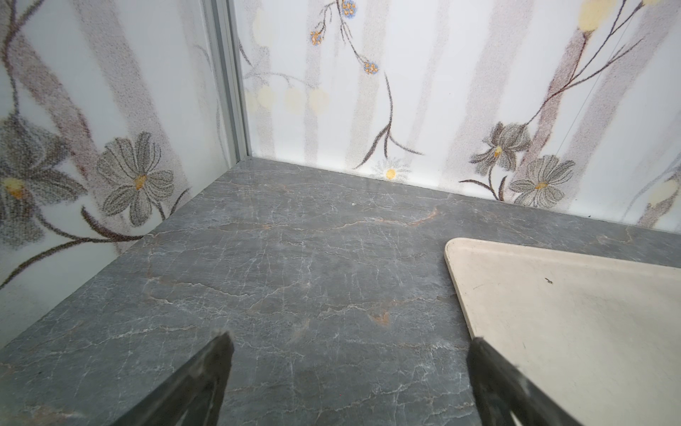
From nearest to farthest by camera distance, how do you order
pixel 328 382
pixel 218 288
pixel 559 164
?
pixel 328 382 → pixel 218 288 → pixel 559 164

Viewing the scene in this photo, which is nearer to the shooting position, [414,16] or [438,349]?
[438,349]

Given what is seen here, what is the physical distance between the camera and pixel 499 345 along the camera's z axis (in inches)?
8.15

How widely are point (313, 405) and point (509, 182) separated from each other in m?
0.47

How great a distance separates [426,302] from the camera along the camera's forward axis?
9.43 inches

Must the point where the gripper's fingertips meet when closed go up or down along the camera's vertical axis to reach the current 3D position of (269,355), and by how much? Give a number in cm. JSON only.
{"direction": "down", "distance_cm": 5.6}

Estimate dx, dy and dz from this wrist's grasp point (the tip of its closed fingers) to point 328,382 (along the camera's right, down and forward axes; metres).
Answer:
(-0.013, 0.069, 0.081)

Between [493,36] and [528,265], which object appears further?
[493,36]

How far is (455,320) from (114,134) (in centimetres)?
40.6

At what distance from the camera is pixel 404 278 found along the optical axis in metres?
0.26

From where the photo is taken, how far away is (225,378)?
93 mm

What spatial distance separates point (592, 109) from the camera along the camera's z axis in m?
0.38

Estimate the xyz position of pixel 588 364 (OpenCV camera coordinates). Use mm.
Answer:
(205, 122, 200)

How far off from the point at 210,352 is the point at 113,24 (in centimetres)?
34.3

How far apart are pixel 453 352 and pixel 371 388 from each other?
0.256 ft

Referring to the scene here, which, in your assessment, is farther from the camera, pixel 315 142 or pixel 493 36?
pixel 315 142

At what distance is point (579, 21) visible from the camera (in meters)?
0.33

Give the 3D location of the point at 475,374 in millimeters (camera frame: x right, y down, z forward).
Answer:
(45, 54, 84)

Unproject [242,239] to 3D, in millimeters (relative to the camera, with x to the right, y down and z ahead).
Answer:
(-123, 32, 282)

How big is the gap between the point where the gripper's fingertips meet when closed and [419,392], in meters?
0.12

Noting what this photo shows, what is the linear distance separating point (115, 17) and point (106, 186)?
166 mm

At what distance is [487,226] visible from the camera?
0.35m

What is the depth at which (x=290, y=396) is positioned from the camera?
0.17 meters

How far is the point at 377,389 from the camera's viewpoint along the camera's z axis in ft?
0.58

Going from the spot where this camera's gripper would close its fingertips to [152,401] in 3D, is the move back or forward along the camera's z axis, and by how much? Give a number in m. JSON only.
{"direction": "back", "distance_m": 0.032}

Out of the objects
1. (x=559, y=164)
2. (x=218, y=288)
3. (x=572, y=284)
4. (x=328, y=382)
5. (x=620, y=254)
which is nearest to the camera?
(x=328, y=382)

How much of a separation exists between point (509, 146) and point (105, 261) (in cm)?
60.4
